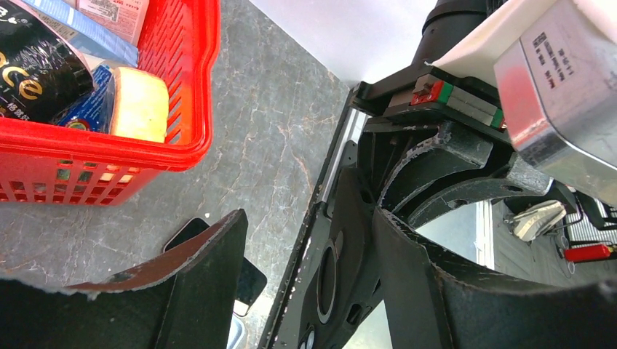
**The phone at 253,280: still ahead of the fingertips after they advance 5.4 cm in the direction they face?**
Yes.

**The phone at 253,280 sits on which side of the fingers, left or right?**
Left.

